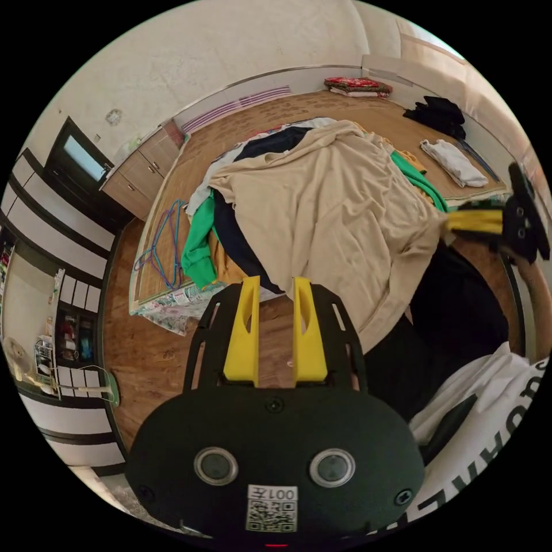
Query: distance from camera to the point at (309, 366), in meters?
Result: Somewhere near 0.064 m.
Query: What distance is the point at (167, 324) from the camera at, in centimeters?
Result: Looks like 68.3 cm.
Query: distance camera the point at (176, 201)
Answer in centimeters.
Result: About 68.6 cm from the camera.
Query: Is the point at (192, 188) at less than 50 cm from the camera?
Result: No
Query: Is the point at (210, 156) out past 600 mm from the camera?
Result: Yes
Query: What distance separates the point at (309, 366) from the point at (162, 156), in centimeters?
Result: Best guess: 221.4 cm.
